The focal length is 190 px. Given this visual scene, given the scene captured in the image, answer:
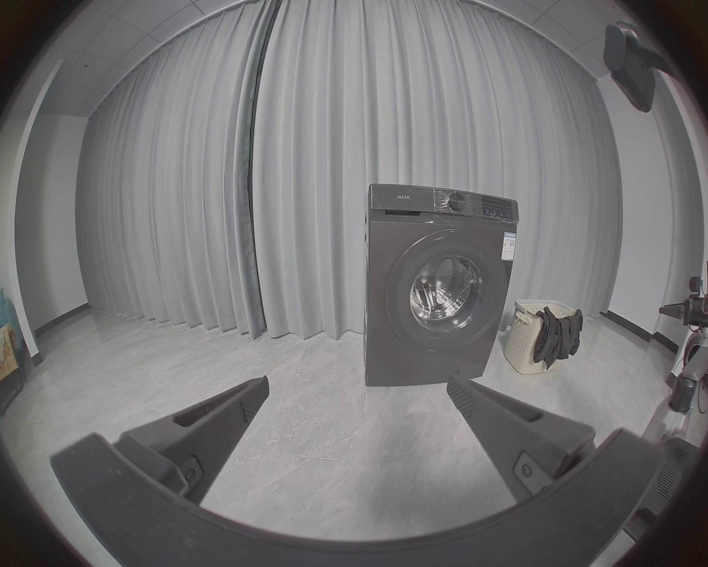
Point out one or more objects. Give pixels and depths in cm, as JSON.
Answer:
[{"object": "machine", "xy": [439, 288], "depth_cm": 77.7}]

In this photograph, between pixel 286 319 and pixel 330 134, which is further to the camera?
pixel 286 319

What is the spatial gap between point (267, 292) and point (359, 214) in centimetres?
71.3

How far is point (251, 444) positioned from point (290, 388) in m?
0.317

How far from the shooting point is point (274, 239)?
1.070 metres

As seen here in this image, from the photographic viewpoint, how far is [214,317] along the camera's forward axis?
123.9 centimetres

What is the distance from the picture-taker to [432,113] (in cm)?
83.1

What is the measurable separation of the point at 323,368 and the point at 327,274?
524mm

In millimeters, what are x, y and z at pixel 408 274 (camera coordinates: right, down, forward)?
(182, -30, 628)

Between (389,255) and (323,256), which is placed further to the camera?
(323,256)

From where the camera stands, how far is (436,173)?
94.4cm

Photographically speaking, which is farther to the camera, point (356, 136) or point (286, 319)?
point (286, 319)

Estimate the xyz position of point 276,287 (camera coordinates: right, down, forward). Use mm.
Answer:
(-476, 25, 1137)

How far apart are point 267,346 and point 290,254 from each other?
0.594 meters

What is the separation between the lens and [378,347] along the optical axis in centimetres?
74.0

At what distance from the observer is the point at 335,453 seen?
1.690 feet

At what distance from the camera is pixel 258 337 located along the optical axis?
1205 mm

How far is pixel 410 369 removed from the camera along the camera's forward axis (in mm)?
770
